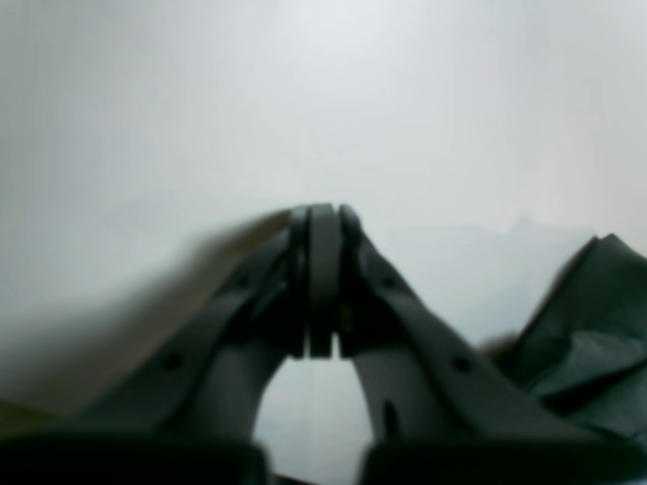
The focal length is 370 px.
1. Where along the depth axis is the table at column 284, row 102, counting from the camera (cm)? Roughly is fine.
11
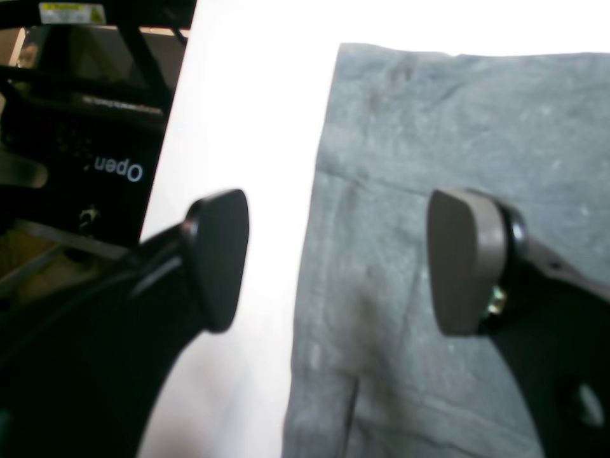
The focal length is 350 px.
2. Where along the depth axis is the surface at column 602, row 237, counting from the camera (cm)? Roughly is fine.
16
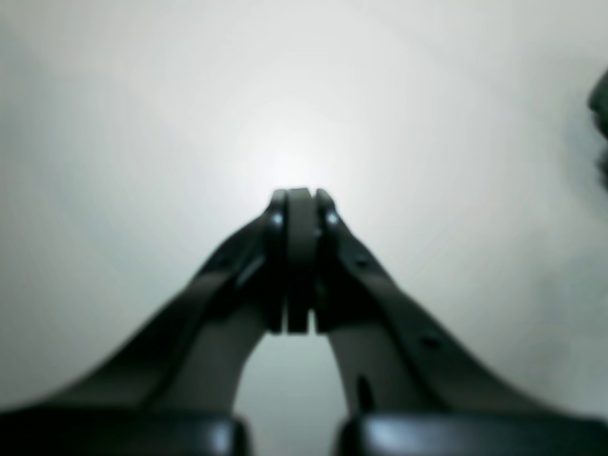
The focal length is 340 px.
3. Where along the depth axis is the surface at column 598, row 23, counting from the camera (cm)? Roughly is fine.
36
